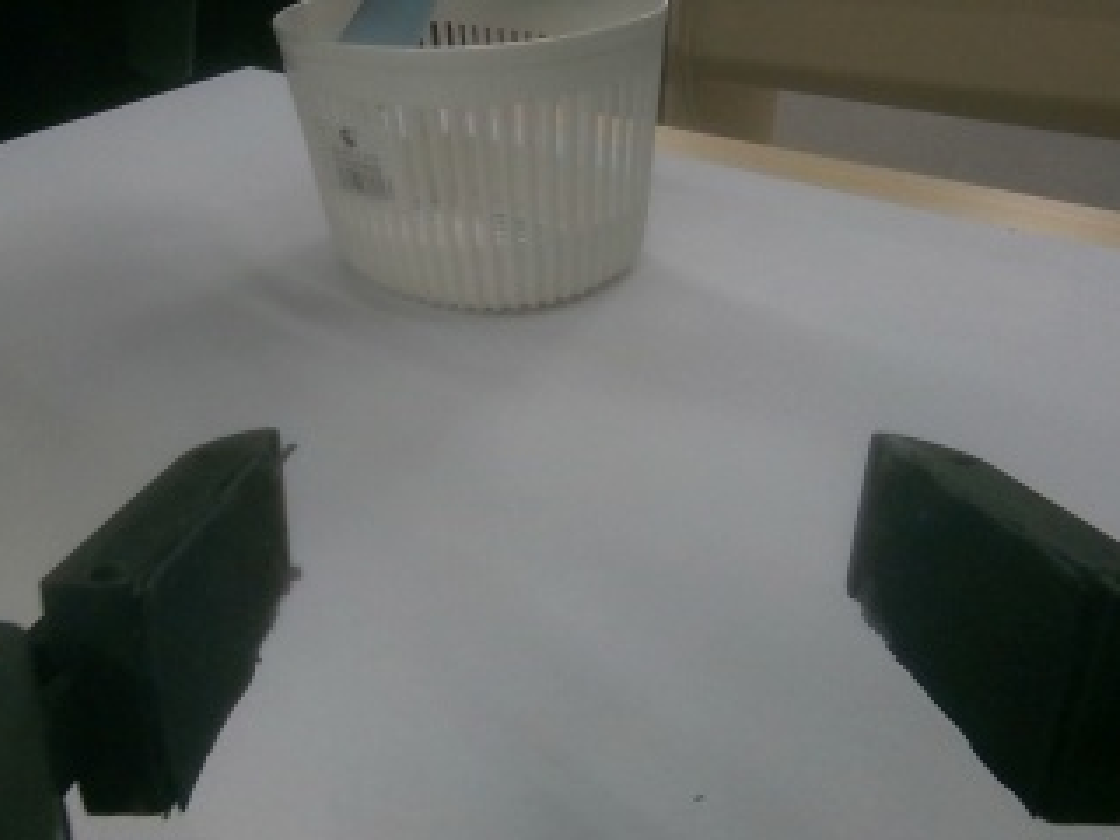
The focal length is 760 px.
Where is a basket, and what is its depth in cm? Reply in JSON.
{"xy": [481, 131], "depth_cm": 26.0}
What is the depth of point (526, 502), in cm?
22.7
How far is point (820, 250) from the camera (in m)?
0.335
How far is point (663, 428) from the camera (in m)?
0.249
